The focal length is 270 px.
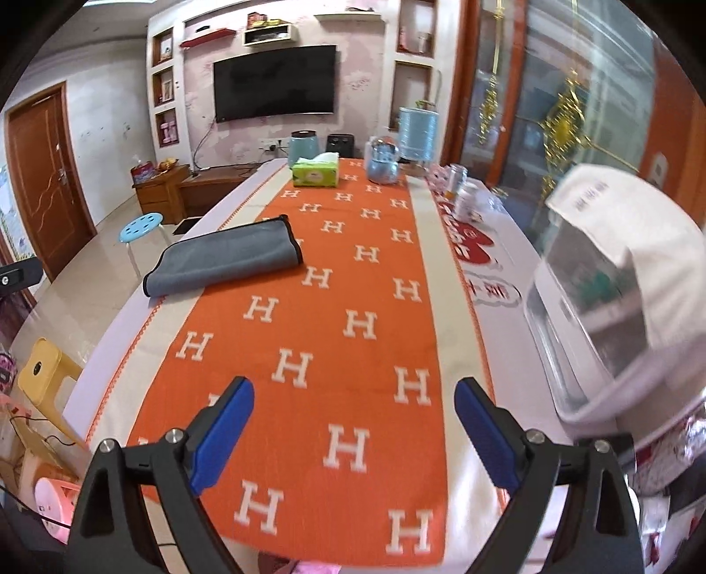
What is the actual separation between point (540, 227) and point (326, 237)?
2.050 feet

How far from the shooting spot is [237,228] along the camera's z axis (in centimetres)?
54.1

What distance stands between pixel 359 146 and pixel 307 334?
7.174ft

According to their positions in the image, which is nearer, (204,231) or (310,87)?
(204,231)

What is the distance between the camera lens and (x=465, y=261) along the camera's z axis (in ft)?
1.680

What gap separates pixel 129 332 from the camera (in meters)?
0.330

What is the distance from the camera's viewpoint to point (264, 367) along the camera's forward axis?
1.041 ft

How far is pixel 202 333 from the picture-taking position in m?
0.345

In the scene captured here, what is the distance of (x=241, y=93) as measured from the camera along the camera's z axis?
1.646 m

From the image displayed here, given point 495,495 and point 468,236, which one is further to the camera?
point 468,236

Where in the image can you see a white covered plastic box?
(618, 292)

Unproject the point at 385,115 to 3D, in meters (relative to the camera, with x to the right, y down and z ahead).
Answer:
(0.258, -1.493, 1.771)

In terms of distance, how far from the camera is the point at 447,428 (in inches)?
10.64

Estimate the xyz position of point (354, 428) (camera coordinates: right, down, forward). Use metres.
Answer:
(0.002, 0.136, 0.270)

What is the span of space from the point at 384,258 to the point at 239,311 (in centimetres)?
27.4

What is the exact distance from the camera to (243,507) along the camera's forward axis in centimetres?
19.4

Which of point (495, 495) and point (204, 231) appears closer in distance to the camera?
point (495, 495)

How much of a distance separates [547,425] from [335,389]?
0.952 ft
